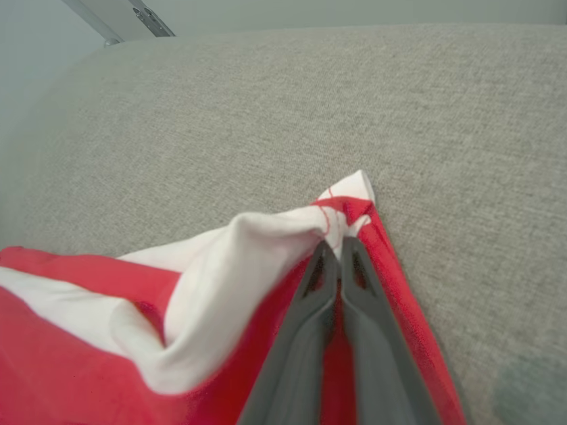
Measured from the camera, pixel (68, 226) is 0.20 m away.
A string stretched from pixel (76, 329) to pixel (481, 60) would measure 0.18 m.
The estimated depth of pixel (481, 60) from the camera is 0.12 m.
